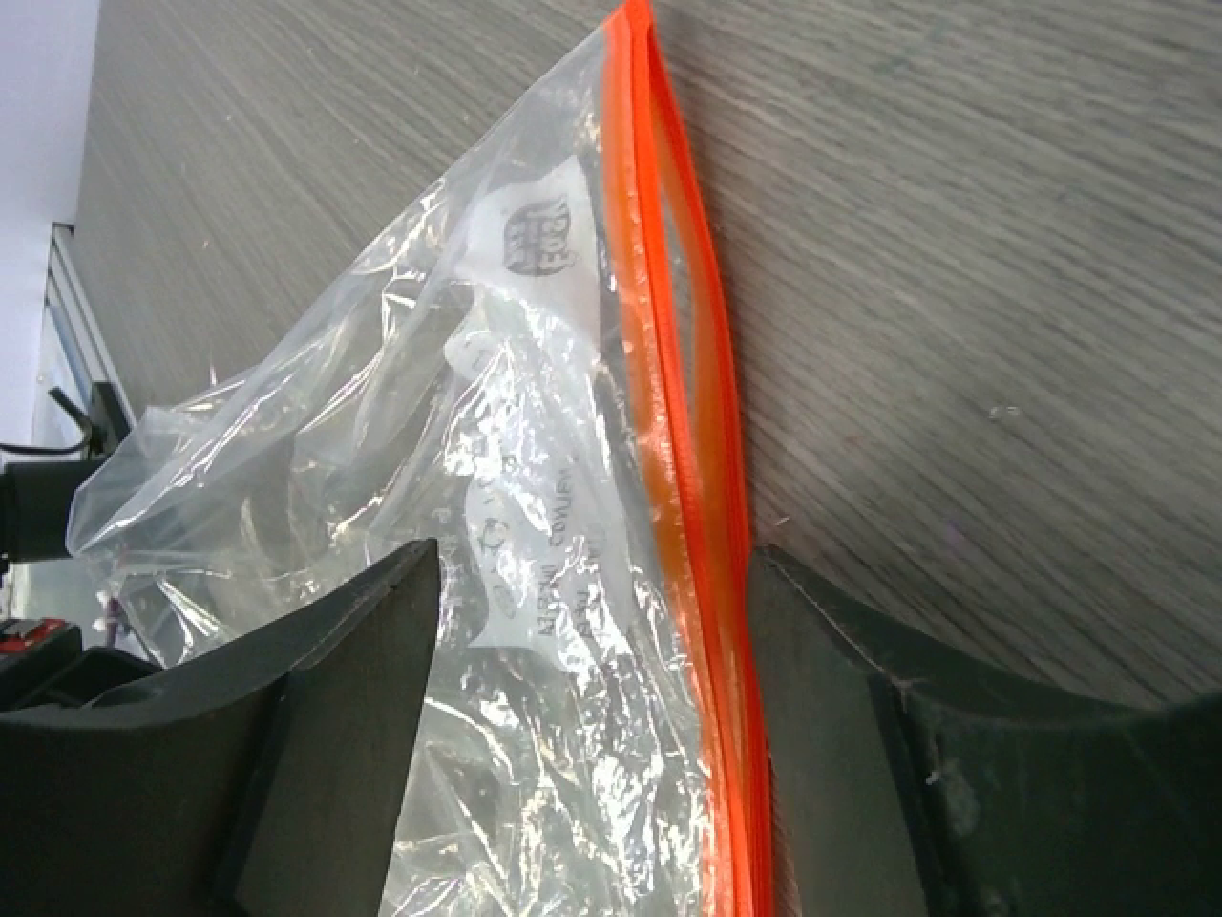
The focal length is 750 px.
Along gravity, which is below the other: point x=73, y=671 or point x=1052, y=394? Point x=1052, y=394.
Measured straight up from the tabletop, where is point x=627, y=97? Approximately 0.7 in.
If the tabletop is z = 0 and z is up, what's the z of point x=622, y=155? Approximately 0.7 in.
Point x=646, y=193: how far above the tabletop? Approximately 0.7 in.
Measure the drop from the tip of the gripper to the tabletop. Approximately 1.3 in.
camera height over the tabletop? Approximately 5.4 in.
